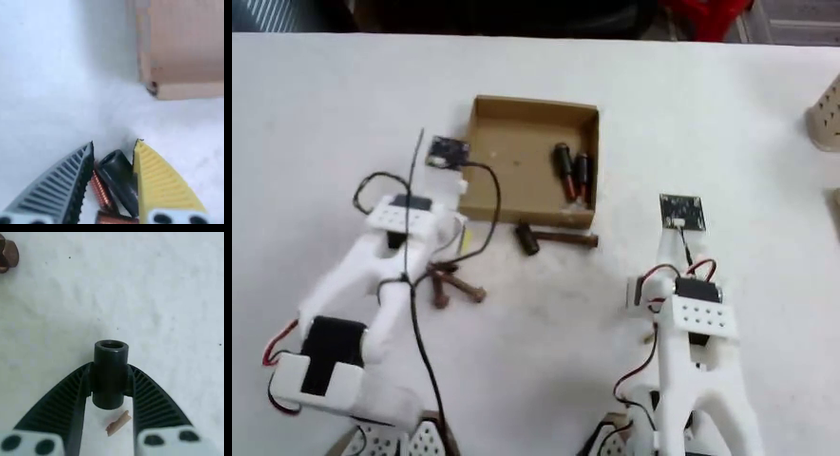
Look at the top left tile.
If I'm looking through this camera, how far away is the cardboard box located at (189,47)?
~13.1 cm.

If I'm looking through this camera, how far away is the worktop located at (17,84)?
~13.7 cm.

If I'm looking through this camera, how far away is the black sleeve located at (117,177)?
~13.7 cm.

